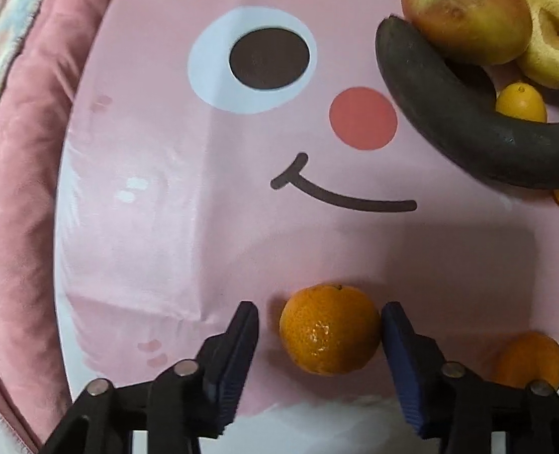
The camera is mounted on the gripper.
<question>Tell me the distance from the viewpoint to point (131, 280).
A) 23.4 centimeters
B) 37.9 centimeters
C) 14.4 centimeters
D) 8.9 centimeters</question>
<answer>C)</answer>
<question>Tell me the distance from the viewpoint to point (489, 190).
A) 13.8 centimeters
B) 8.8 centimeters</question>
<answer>A)</answer>
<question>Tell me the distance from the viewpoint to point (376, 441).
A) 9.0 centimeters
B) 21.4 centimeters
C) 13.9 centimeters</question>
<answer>C)</answer>
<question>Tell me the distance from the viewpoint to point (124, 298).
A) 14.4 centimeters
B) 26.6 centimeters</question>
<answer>A)</answer>
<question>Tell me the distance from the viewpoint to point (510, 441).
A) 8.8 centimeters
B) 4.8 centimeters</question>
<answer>B)</answer>
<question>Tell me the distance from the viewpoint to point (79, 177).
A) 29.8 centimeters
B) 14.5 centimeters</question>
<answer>B)</answer>
